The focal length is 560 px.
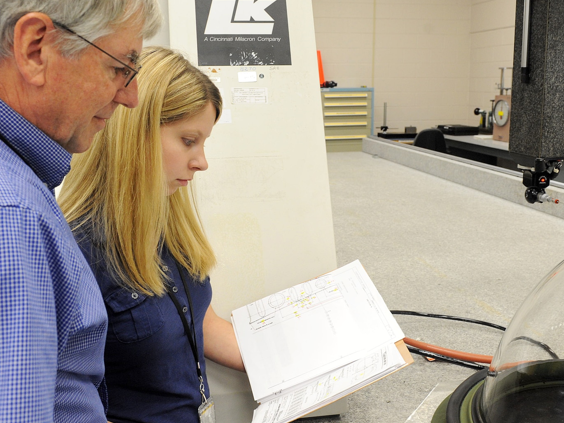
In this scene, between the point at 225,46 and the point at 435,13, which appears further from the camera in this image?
the point at 435,13

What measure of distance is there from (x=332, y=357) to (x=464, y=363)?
0.49m

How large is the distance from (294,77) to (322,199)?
272mm

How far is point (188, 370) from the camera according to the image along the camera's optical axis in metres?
0.97

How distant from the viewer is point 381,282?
188cm

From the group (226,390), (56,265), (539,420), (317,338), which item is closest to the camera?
(56,265)

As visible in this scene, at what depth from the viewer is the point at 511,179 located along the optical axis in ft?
9.40

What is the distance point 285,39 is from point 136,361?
2.35 feet

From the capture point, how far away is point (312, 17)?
48.6 inches

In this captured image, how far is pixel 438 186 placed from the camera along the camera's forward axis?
335 cm

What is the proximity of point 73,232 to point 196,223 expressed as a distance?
0.24 meters

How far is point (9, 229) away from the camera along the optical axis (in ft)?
1.37

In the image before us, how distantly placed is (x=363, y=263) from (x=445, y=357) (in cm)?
74

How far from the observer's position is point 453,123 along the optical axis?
7.21 meters

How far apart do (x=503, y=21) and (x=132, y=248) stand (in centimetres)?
650

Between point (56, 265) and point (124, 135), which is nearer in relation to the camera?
point (56, 265)

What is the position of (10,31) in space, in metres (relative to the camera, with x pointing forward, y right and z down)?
(0.48, -0.23, -0.15)

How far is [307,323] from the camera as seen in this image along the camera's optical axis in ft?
3.50

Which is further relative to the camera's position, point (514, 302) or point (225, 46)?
point (514, 302)

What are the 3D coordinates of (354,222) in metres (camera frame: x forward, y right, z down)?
(2.65, 0.34, 0.05)

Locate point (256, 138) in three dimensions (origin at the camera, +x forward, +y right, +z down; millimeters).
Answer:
(1194, -55, -156)

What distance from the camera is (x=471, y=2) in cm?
698

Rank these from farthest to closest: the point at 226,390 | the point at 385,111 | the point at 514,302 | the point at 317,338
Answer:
the point at 385,111, the point at 514,302, the point at 226,390, the point at 317,338
